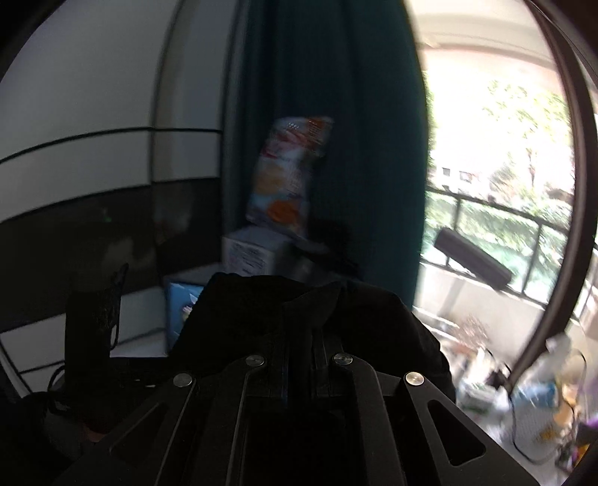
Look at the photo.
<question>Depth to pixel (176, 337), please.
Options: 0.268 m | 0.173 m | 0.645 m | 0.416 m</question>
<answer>0.416 m</answer>
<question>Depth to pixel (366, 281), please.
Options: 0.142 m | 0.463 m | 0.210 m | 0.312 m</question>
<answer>0.463 m</answer>
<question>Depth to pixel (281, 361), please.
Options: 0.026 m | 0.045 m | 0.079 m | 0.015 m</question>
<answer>0.079 m</answer>
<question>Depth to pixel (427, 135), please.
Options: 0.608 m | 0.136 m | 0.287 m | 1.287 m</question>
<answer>0.287 m</answer>
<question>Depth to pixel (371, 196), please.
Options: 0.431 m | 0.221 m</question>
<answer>0.431 m</answer>
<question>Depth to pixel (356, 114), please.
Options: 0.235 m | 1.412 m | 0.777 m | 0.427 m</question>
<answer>0.427 m</answer>
